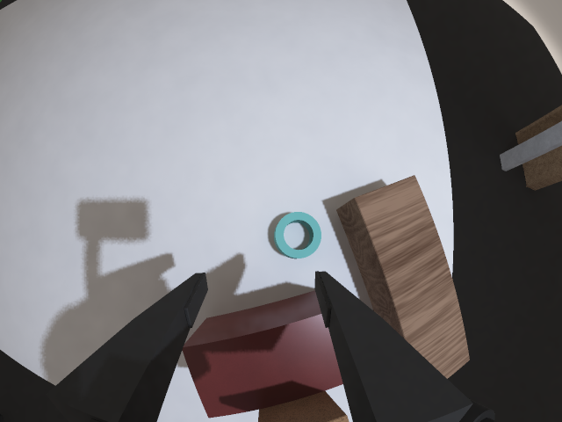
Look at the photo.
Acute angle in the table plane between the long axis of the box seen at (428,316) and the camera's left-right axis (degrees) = 69
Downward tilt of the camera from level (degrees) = 77
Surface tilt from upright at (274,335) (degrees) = 90
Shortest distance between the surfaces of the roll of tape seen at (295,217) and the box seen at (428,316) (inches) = 1.3
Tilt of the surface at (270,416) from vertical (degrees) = 12
